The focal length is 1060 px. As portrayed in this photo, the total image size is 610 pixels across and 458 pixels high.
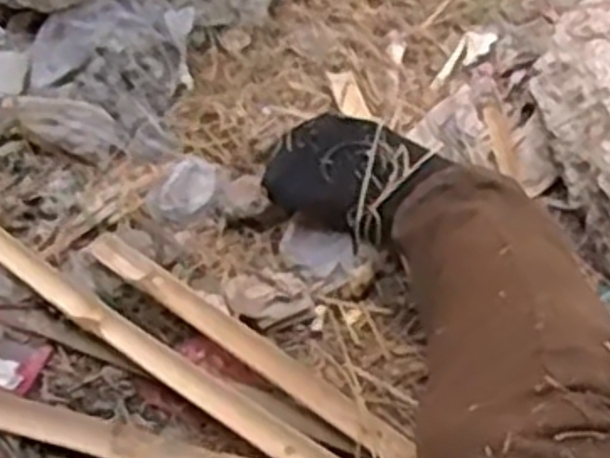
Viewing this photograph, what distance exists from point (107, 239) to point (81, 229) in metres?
0.06

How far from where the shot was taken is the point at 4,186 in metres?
1.02

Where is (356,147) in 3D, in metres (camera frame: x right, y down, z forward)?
(0.045, -0.071, 0.931)

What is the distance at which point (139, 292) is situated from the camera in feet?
2.98

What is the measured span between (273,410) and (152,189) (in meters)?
0.27

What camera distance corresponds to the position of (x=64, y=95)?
41.67 inches

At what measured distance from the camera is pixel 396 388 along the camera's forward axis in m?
0.85

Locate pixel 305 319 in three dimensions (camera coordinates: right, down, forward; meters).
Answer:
(0.001, 0.077, 0.901)

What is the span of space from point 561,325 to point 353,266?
0.35 meters

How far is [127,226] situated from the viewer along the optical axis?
95.9 centimetres

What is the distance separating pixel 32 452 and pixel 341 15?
0.56 meters

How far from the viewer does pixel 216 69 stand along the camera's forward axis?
108.5 centimetres

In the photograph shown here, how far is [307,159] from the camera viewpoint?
0.92m

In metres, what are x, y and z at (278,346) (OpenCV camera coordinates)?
(-0.022, 0.099, 0.888)

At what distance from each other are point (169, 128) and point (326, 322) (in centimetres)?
26.2

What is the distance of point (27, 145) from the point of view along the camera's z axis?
104.3 centimetres

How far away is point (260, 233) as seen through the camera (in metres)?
0.96
